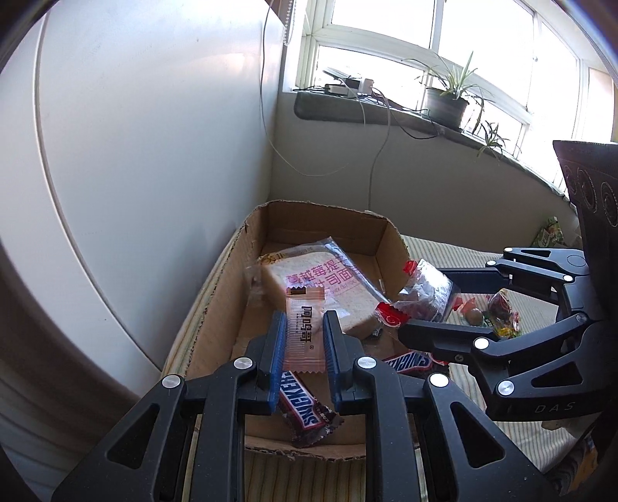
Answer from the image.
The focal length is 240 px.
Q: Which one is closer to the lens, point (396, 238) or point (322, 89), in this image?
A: point (396, 238)
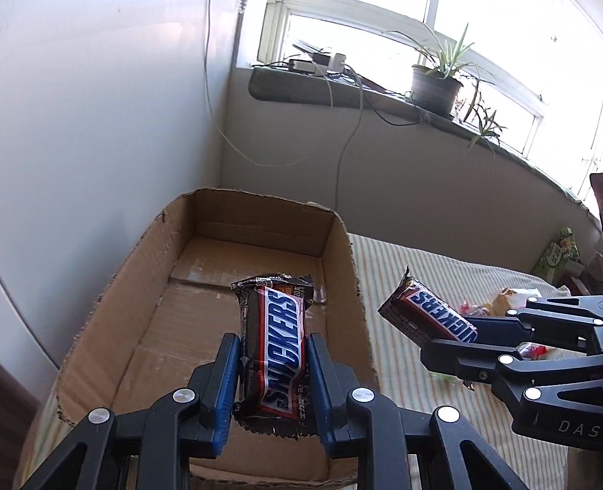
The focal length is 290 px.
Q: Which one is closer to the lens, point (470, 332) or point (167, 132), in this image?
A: point (470, 332)
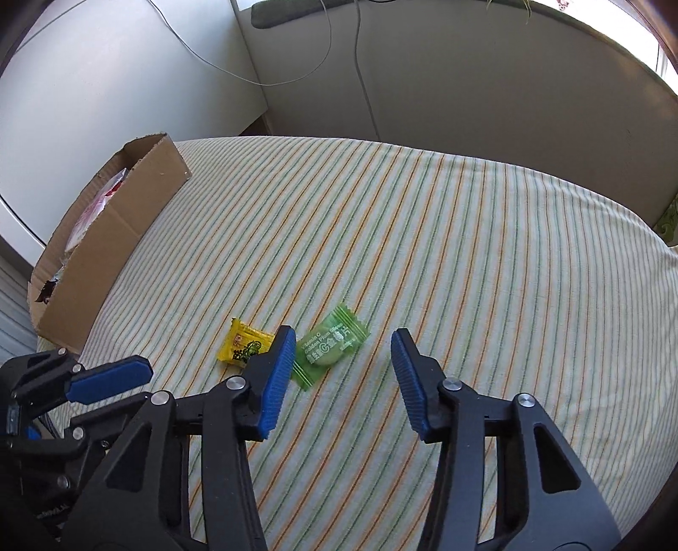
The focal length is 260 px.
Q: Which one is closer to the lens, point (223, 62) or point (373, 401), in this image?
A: point (373, 401)
